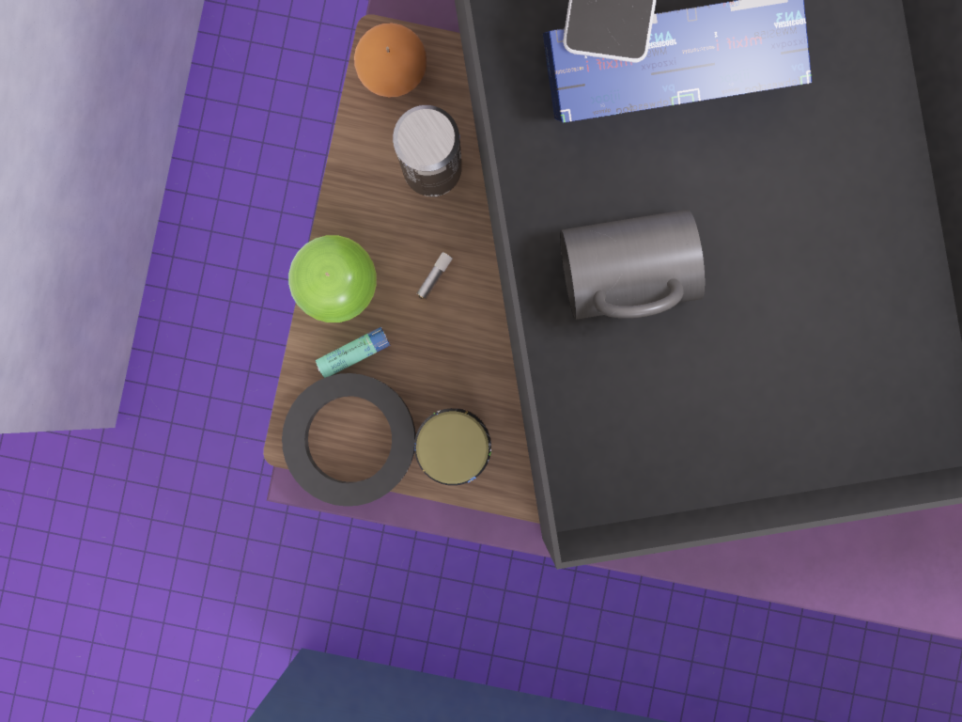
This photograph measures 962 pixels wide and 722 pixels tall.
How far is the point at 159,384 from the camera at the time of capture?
73.16 inches

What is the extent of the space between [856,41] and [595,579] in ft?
2.995

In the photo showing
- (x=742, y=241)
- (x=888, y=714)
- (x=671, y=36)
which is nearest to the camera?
(x=671, y=36)

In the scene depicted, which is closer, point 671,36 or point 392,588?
point 671,36

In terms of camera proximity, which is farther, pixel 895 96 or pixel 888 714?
pixel 888 714

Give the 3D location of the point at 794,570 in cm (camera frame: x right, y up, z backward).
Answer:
(27.7, -18.5, -116.3)

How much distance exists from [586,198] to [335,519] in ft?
2.718

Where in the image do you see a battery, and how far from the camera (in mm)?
(434, 275), 1161 mm

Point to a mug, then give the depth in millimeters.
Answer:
(632,265), 1092 millimeters

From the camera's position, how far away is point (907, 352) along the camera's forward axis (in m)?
1.167

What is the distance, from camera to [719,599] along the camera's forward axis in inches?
72.74

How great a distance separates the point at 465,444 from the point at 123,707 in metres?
1.018

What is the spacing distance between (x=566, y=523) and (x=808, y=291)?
0.977 feet

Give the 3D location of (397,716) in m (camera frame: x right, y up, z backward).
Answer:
(-0.099, -0.423, -1.563)

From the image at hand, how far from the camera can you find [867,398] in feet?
3.824

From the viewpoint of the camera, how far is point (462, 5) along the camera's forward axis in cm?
99.8

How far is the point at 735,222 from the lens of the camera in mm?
1171

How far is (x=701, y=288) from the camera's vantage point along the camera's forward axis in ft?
3.630

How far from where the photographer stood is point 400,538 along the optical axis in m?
1.851
